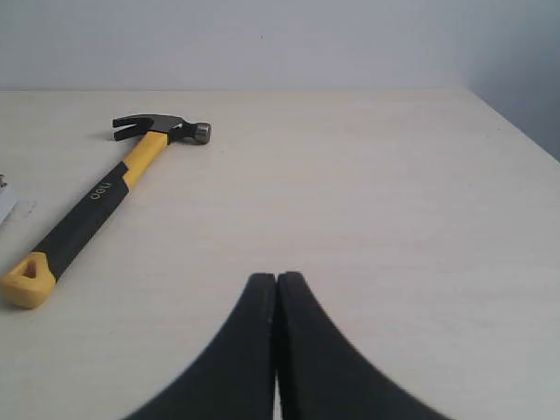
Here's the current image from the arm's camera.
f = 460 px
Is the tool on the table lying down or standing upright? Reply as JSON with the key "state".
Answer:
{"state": "lying down"}
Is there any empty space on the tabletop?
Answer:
Yes, most of it is clear.
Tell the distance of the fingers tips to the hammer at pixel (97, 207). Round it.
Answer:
31 cm
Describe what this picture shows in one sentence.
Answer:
A claw hammer with a black and yellow handle lies on the left side of a pale, mostly empty tabletop, with dark gripper fingers at the bottom of the view.
